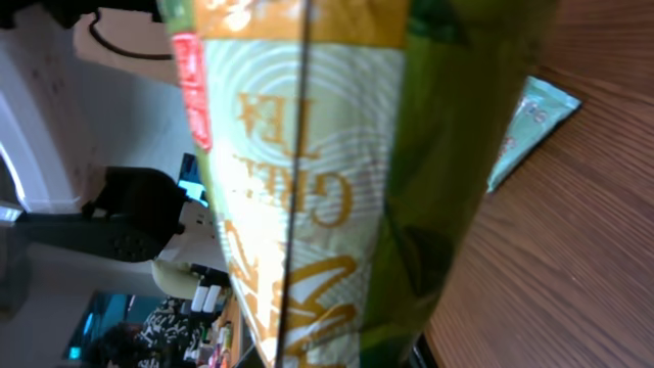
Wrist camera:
Input: Tell which is farther away: the spot at x=635, y=128 or the spot at x=405, y=193.
Output: the spot at x=635, y=128
Input: i need the depth for the spot at x=328, y=231
Output: Estimated at 6.0 cm.
Input: Which one is less deep in the scene, the spot at x=342, y=328 or the spot at x=540, y=176?
Output: Pretty sure it's the spot at x=342, y=328.
